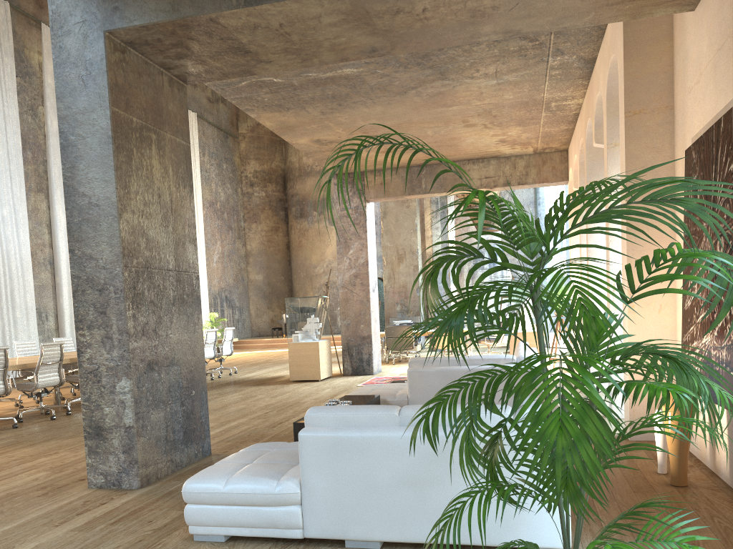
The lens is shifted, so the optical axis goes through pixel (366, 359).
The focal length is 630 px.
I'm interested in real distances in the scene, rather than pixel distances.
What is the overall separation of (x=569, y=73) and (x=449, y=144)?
3034mm

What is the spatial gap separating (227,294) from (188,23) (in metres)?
21.4

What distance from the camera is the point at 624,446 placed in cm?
206

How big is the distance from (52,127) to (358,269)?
947 cm

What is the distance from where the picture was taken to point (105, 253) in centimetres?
454

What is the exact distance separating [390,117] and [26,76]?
1127cm

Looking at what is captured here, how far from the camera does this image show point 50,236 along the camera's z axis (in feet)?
51.6

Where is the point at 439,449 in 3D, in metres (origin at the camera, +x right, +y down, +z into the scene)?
(0.36, 0.44, 3.11)

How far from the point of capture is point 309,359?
11.4 m

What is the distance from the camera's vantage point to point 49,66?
15649 mm

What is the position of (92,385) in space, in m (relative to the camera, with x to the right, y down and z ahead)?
(-2.03, 0.19, 4.65)

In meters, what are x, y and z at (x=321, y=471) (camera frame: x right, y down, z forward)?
(-0.24, 0.58, 3.27)

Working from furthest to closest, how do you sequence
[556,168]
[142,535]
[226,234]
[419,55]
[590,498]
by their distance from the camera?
[226,234]
[556,168]
[419,55]
[590,498]
[142,535]

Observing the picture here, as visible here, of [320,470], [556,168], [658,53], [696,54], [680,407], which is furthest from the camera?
[556,168]

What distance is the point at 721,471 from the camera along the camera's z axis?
4.19m

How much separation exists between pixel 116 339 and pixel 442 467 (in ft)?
8.94

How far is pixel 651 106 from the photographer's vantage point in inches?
204

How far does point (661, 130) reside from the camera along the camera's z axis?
17.0 ft

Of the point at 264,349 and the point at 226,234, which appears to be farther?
the point at 226,234

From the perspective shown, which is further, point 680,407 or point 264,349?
point 264,349

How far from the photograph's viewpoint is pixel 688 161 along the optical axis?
4.56 m

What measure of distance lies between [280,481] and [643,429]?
11.6ft
